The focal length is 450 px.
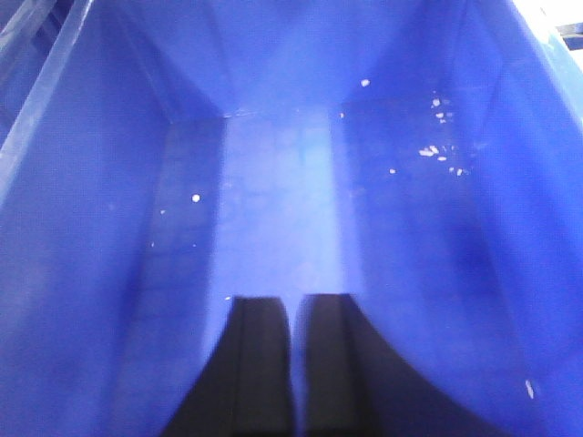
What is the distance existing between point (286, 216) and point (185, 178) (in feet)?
0.40

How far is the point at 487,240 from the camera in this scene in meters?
0.39

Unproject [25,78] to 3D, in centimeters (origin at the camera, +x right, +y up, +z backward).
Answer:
(-21.8, 10.2, -37.2)

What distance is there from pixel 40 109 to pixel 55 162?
36mm

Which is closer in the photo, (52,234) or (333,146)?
(52,234)

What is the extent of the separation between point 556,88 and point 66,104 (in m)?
0.32

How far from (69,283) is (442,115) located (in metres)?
0.39

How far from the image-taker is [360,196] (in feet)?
1.43

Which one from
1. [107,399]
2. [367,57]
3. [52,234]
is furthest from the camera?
[367,57]

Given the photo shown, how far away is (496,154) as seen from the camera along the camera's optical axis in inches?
14.14

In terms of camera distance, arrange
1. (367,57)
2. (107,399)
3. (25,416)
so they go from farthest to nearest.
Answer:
1. (367,57)
2. (107,399)
3. (25,416)

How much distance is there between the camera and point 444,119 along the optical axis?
483 mm

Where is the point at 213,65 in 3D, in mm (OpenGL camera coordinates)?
(-83, 147, -479)

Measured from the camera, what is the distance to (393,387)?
0.08 m

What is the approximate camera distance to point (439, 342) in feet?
1.13

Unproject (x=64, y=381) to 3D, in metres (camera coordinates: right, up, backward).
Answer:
(-0.147, -0.115, -0.292)

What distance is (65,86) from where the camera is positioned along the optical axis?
0.33 metres

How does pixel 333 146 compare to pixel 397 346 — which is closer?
pixel 397 346

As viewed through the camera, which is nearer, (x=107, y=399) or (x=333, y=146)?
(x=107, y=399)

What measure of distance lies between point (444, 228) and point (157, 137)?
0.31m

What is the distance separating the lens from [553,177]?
10.83 inches

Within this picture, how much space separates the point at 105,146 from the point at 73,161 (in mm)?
50

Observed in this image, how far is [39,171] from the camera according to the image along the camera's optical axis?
0.959 ft
